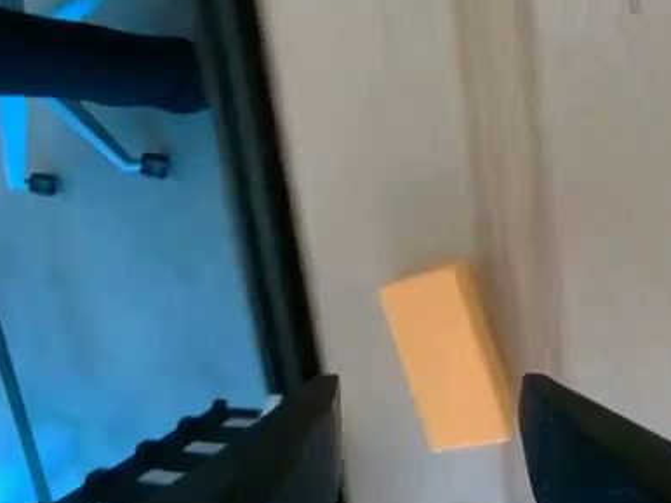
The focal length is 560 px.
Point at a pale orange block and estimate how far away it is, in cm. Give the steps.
Pixel: (430, 301)
Endpoints: (422, 273), (479, 445)
Apparent size = √((479 − 422)² + (445 − 273)²) = 181 px
Actual size ≈ 6.4 cm
Depth = focal length × actual size ÷ apparent size = 560 × 6.4 ÷ 181 = 19.8 cm
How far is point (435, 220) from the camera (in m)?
0.195
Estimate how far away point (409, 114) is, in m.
0.189
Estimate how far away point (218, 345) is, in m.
1.043
